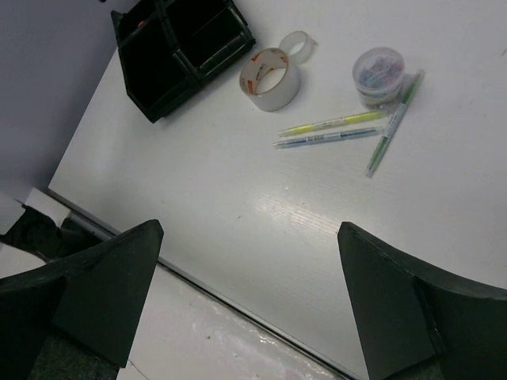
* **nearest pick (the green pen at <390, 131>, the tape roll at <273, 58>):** the green pen
